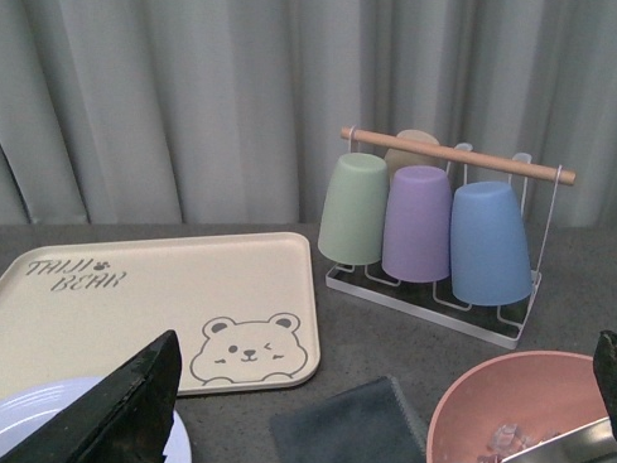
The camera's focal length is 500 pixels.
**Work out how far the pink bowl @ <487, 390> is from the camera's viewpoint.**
About 361 mm from the camera.

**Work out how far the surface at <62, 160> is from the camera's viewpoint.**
About 722 mm from the camera.

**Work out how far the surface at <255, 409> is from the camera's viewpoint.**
About 458 mm from the camera.

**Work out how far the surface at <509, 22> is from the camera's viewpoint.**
About 607 mm from the camera.

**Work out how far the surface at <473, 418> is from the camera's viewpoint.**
About 356 mm from the camera.

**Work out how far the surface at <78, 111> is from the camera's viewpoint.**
About 688 mm from the camera.

